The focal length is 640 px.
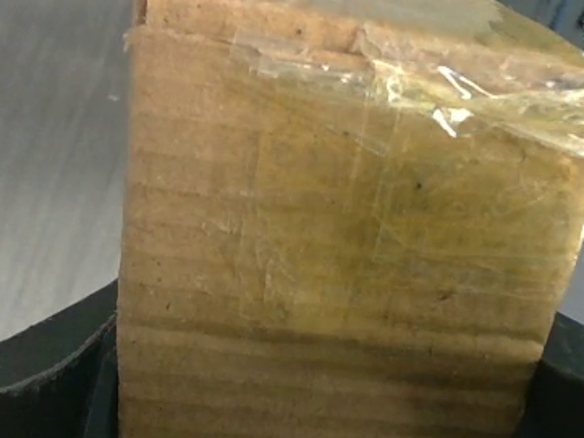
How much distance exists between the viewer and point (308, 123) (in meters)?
0.068

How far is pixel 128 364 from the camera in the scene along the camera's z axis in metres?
0.080

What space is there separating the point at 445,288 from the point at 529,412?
20mm

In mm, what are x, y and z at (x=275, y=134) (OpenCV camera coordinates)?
(-2, -9, 69)

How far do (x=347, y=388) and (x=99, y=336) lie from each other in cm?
3.2

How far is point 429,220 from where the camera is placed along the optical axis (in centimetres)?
7.3

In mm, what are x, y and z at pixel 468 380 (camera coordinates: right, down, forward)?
(22, 20, 81)

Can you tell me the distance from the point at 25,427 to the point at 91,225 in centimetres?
23.5

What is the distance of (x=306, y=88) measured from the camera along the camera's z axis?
6.7 cm

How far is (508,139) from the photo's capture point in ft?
0.228

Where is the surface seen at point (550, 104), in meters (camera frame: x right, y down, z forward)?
(0.029, -0.013, 0.068)

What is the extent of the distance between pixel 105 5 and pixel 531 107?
0.768ft

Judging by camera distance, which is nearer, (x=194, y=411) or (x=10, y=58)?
(x=194, y=411)

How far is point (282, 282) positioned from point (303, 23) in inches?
1.16

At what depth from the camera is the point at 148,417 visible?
0.271 ft

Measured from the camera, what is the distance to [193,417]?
0.082 meters

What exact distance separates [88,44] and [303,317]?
224mm

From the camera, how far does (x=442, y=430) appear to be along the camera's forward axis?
0.275 feet

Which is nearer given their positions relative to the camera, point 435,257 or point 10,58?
point 435,257

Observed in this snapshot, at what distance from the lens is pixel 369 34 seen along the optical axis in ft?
0.218

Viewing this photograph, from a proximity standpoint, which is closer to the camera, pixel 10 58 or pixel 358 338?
pixel 358 338
